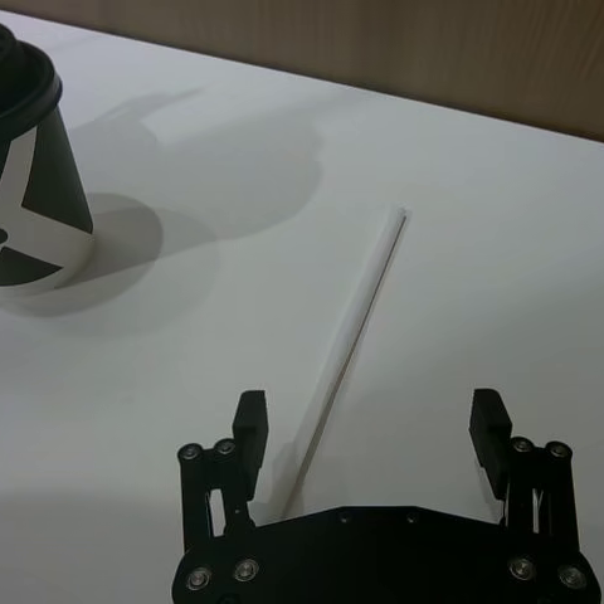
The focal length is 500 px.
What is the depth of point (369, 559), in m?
0.102
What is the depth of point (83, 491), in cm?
18.8
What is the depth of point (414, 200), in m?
0.303
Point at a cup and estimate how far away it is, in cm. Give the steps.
Pixel: (13, 220)
Edges: (13, 34), (13, 293)
Apparent span = 293 − 34 = 259 px
True span ≈ 11.6 cm
Distance = focal length × true span ÷ apparent span = 500 × 11.6 ÷ 259 = 22.4 cm
